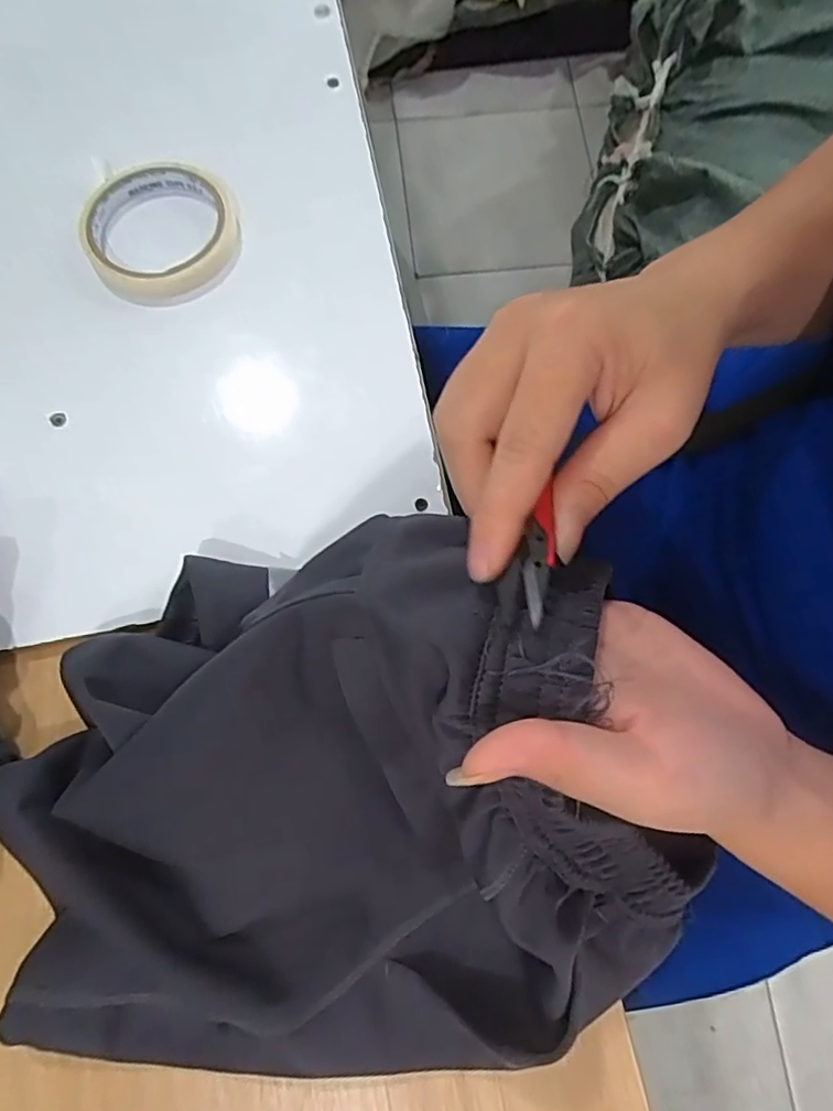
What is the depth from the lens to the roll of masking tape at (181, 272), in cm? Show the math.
Edges: (79, 234), (241, 234)
Actual size parallel to the image plane ~ 10.2 cm
Size in pixels = 241 - 79 = 162 px
Focal length ~ 640 px
Depth = focal length * actual size / size in pixels = 640 * 10.2 / 162 = 40.3 cm
